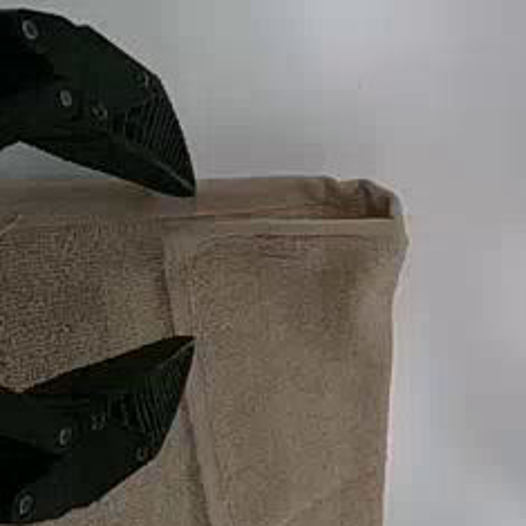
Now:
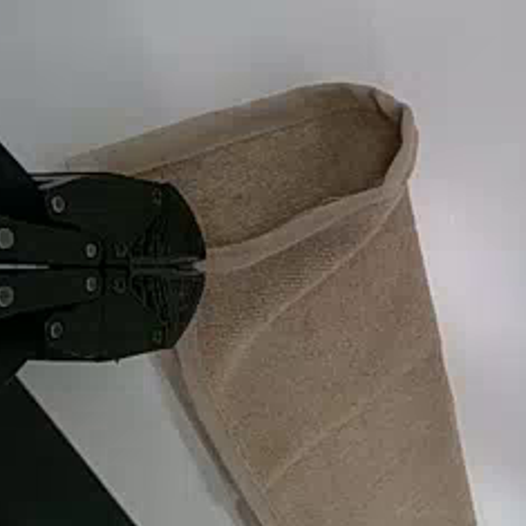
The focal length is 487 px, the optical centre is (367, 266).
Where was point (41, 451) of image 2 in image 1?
out of view
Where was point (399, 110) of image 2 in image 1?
moved
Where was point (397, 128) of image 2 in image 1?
moved
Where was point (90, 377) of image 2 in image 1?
out of view
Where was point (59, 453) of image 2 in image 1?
out of view
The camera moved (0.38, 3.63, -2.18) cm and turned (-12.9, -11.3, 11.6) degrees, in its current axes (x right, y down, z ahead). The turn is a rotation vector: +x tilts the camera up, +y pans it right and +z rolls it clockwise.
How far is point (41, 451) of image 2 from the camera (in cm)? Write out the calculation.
Same point in image 1: out of view, so can't triangulate
Estimated depth: about 21.7 cm
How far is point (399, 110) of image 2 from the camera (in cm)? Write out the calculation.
Same point in image 1: it moved, so can't triangulate
Estimated depth: about 26.1 cm
